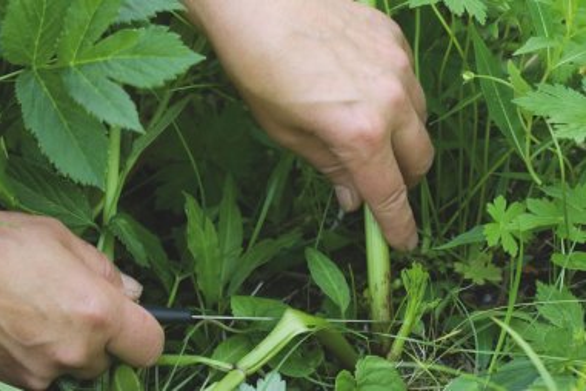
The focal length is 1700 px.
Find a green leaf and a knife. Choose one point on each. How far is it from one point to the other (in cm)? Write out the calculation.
Green leaf: pixel (499, 96), depth ≈ 99.7 cm
Knife: pixel (196, 317), depth ≈ 99.3 cm
Difference across the image ≈ 21.9 cm
Depth difference = 99.7 - 99.3 = 0.4 cm
Straight-line distance = sqrt(difference across the image^2 + depth difference^2) = sqrt(21.9^2 + 0.4^2) = 21.9 cm
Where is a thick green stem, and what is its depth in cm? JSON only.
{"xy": [379, 277], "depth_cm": 101.1}
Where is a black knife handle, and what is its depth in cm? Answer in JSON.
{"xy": [169, 314], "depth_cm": 98.7}
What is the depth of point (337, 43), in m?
0.964
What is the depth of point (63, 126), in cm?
88.7
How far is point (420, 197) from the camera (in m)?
1.089
